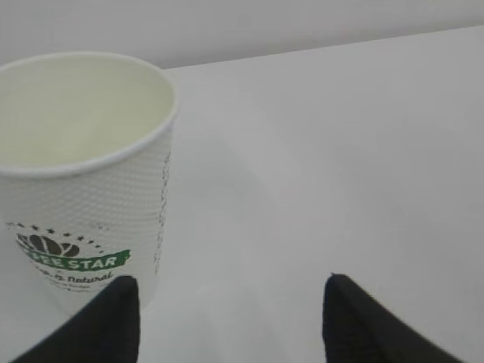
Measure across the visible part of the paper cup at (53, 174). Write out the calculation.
Real span ~ 10.9 cm
Endpoints: (43, 278), (66, 53)
Span in pixels = sqrt((66 - 43)**2 + (278 - 53)**2) = 226 px
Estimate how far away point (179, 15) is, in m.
0.452
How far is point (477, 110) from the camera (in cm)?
40.7
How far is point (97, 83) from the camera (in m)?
0.216
